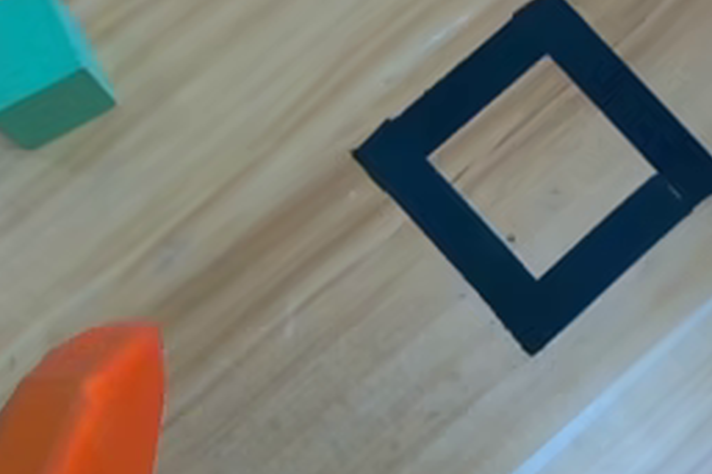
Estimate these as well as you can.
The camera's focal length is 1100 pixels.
### When sorting by increasing size, is it an error if the black tape square comes later than the teal-green cube seen at 31,76?
A: yes B: no
B

### Would the black tape square slide through a gap that the teal-green cube seen at 31,76 only barely fits through?
A: no B: yes
A

### To make space for a caption beside the teal-green cube seen at 31,76, away from the black tape square, should the image be padded on the left or right edge?
A: right B: left
B

### If you're looking at the black tape square in the image and want to look at the teal-green cube seen at 31,76 next, which way do you shift your gaze, left or right?
A: left B: right
A

